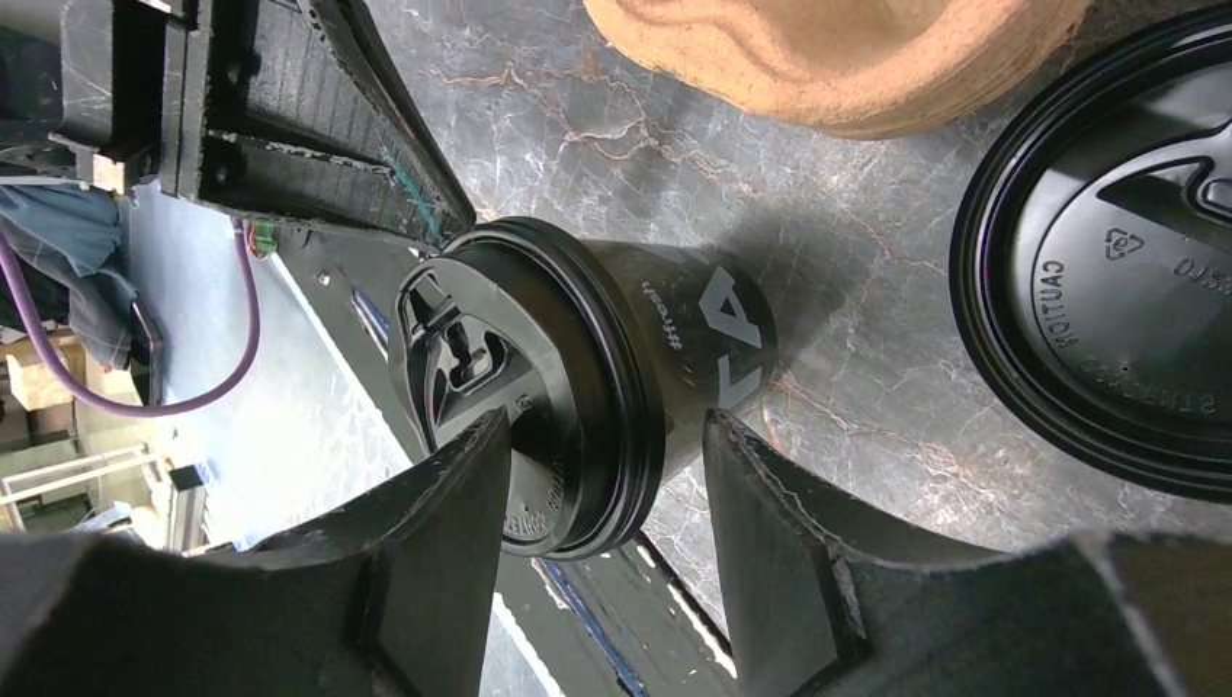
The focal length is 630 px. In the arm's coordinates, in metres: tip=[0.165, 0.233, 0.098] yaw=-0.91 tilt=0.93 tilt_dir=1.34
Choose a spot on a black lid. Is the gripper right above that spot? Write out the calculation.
Black lid: pixel (1093, 235)
Spot straight below the gripper: (606, 421)
Offset right in the image: about 0.084 m
Offset up in the image: about 0.045 m
Image right, in the arm's axes = (cos(yaw), sin(yaw)) = (cos(-0.91), sin(-0.91)) = (0.614, -0.790)
Image up, in the arm's axes = (-sin(yaw), cos(yaw)) = (0.790, 0.614)
Move = offset right * image right + offset up * image up = 0.084 * (0.614, -0.790) + 0.045 * (0.790, 0.614) = (0.087, -0.039) m
Target = tip + move = (0.165, 0.233) + (0.087, -0.039) = (0.252, 0.194) m
Distance to move = sqrt(0.087^2 + (-0.039)^2) = 0.095 m
Lined up (within 0.02 m)? 0.095 >= 0.02, so no
